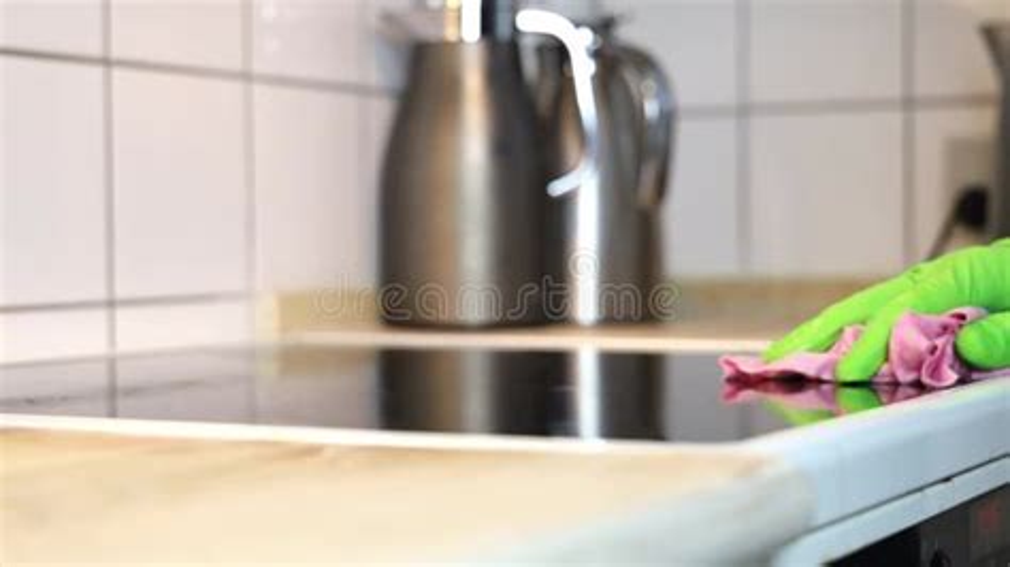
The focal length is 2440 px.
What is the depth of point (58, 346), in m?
1.735
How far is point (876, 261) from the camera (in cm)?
212.1
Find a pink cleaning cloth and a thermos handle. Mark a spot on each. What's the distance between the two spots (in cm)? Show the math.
Pink cleaning cloth: at (904, 354), depth ≈ 148.3 cm
Thermos handle: at (582, 88), depth ≈ 195.8 cm
Gap in the image plane ≈ 26.9 cm
Depth gap = 195.8 - 148.3 = 47.5 cm
Total distance = √(gap in the image plane² + depth gap²) = √(26.9² + 47.5²) = 54.6 cm
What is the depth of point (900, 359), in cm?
148.4
